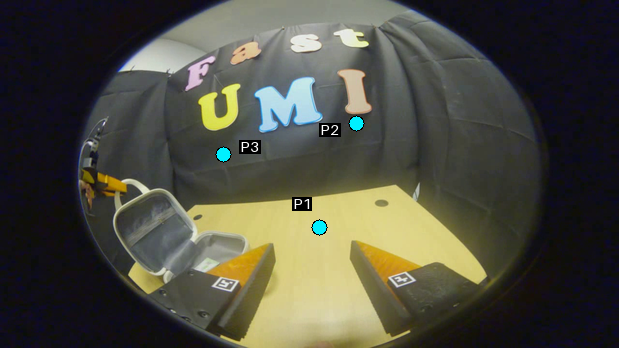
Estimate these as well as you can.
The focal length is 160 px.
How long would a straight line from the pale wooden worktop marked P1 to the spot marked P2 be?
620 millimetres
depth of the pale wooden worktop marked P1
479 millimetres
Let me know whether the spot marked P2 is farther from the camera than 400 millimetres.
yes
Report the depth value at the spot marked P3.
801 millimetres
